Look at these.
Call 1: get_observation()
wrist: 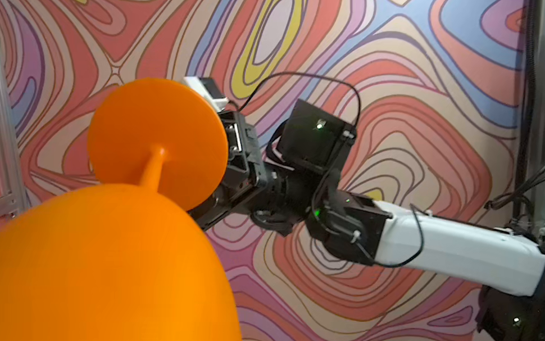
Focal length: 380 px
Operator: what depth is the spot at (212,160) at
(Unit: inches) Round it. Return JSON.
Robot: {"result_in": 6}
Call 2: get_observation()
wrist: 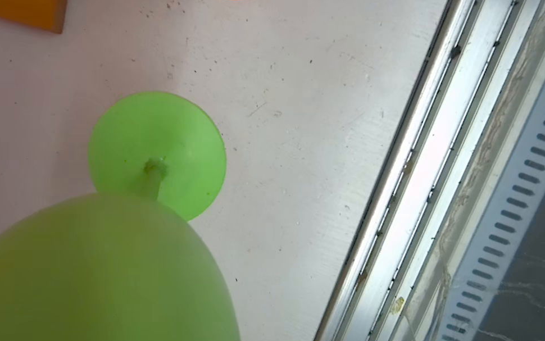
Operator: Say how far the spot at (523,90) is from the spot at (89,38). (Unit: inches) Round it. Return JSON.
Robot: {"result_in": 15}
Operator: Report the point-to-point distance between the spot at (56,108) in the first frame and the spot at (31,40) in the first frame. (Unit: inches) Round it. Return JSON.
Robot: {"result_in": 5}
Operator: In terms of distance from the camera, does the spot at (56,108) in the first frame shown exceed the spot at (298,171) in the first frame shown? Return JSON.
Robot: {"result": true}
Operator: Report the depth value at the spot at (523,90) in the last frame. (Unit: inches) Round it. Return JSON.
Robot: {"result_in": 13}
